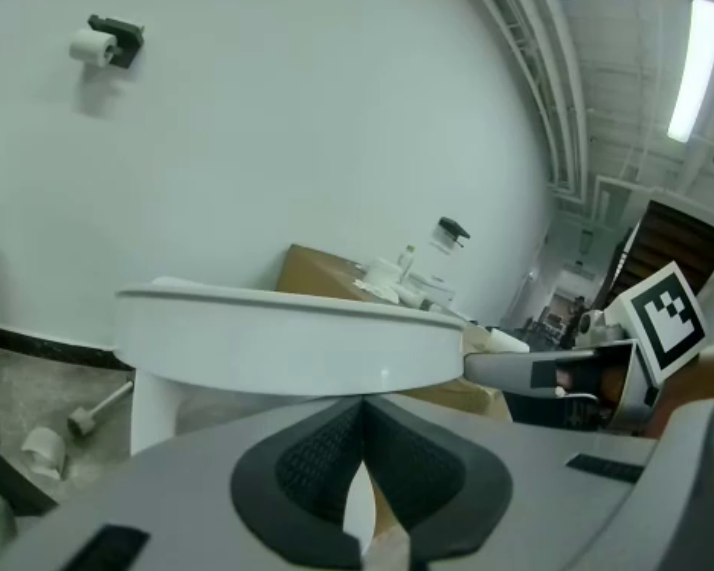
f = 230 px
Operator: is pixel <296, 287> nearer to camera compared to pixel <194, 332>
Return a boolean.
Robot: false
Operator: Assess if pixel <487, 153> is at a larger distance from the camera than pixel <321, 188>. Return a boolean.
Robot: true
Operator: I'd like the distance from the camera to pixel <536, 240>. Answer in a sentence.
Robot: The distance between the lens and pixel <536, 240> is 278 cm.
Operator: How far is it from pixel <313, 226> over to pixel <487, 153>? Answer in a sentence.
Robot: As the crow flies, pixel <313, 226> to pixel <487, 153> is 136 cm.
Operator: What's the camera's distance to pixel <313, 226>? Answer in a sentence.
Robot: Pixel <313, 226> has a depth from the camera of 89 cm.
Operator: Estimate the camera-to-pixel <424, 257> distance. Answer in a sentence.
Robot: The depth of pixel <424, 257> is 139 cm.
